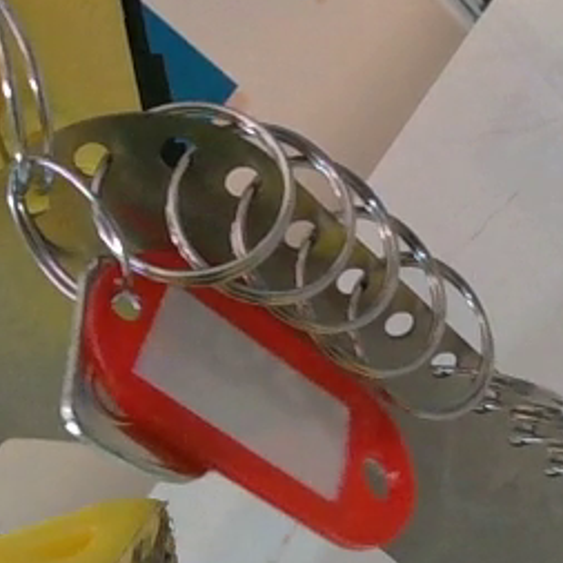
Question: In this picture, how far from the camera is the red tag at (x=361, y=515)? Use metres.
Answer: Its depth is about 0.118m.

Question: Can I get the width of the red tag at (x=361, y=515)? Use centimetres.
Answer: My estimate is 2.1cm.

